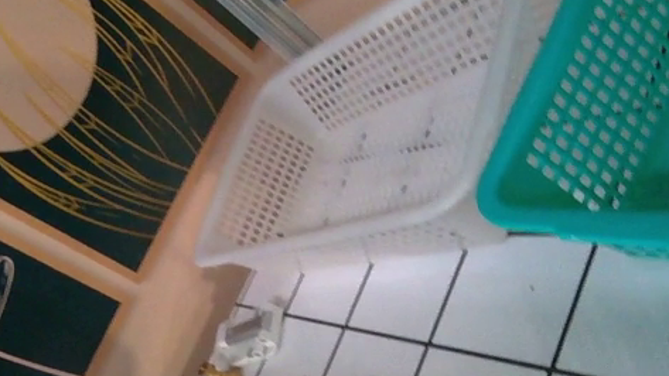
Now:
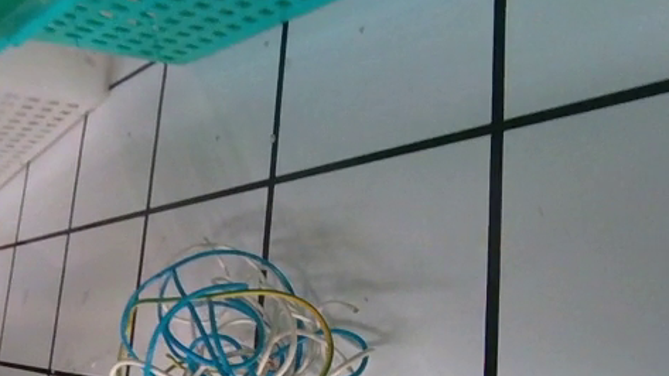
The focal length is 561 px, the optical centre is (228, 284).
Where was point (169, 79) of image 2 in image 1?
[599, 258]
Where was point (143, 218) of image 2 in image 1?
[544, 373]
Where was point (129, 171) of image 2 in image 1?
[528, 322]
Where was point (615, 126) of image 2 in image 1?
out of view
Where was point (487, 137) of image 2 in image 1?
out of view
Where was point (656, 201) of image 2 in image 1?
out of view
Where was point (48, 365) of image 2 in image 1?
out of view
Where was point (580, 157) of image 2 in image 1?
out of view
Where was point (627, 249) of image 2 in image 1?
out of view
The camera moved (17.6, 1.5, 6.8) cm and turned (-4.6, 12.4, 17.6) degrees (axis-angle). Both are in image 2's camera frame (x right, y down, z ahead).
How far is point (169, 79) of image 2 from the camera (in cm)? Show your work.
Same point in image 1: (599, 258)
Lens distortion: small
Without the rotation = (599, 258) rotated by (4.6, -12.4, -17.6) degrees = (421, 134)
Parallax in x = 421 - 169 = 252 px
Pixels from centre = 421 - 228 = 193 px
Depth = (focal length · move right - pixels from centre · move ahead) / parallax = (561 · 17.6 - 193 · 6.8) / 252 = (9873.6 - 1312.4) / 252 = 8561.2 / 252 = 34.0 cm
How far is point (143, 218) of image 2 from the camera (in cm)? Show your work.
Same point in image 1: (544, 373)
Lens distortion: small
Without the rotation = (544, 373) rotated by (4.6, -12.4, -17.6) degrees = (404, 249)
Parallax in x = 404 - 143 = 261 px
Pixels from centre = 404 - 228 = 176 px
Depth = (focal length · move right - pixels from centre · move ahead) / parallax = (561 · 17.6 - 176 · 6.8) / 261 = (9873.6 - 1196.8) / 261 = 8676.8 / 261 = 33.2 cm
